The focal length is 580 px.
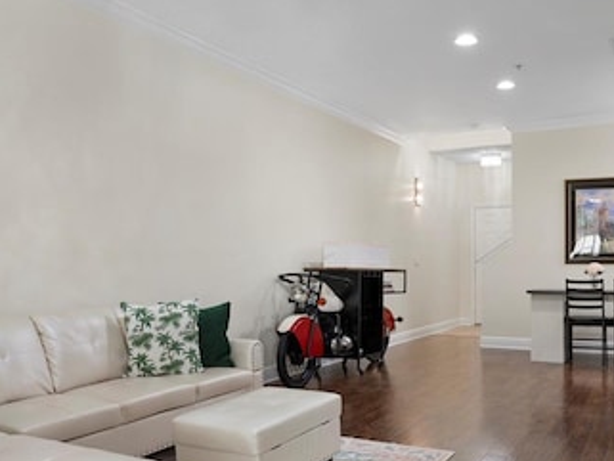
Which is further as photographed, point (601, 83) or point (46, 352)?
point (601, 83)

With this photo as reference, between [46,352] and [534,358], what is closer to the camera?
[46,352]

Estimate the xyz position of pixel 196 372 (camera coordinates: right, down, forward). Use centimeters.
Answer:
(-71, 93, 380)

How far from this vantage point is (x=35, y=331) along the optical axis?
346 centimetres

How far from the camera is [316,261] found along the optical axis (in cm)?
636

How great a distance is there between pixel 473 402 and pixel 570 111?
4.22 metres

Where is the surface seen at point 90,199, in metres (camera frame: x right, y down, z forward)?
(-1.44, -0.19, 4.11)

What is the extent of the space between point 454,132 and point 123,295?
5832mm

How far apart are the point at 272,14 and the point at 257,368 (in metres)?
2.55

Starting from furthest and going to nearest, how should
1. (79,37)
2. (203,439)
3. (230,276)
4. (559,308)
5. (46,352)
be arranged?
(559,308) > (230,276) > (79,37) > (46,352) > (203,439)

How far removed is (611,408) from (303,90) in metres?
4.16

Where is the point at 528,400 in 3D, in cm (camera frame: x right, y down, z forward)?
(184, 141, 455)

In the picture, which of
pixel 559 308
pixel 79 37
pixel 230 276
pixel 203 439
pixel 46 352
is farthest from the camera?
pixel 559 308

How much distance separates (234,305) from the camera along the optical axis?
521 centimetres

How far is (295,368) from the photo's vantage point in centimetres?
551

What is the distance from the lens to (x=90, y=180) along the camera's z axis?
13.5 feet

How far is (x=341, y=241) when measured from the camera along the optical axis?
6.82m

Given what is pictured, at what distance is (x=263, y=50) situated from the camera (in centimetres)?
514

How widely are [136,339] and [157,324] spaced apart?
16cm

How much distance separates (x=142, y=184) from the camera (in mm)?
4474

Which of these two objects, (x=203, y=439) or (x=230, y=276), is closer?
(x=203, y=439)

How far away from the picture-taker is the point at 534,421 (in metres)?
3.93

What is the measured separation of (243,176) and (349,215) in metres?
1.94
